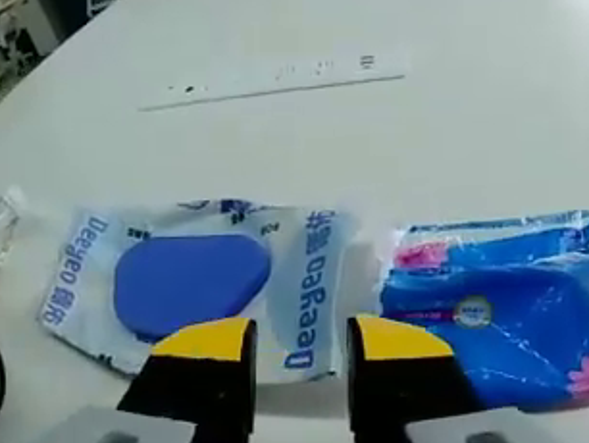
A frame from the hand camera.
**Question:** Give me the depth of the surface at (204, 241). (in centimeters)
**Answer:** 24.9

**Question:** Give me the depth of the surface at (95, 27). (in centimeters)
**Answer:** 79.7

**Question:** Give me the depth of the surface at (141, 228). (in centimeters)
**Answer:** 28.0

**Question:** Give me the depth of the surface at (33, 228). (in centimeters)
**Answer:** 33.6

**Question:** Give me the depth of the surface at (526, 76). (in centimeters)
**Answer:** 30.0

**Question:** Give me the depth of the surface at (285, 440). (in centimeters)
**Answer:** 17.8

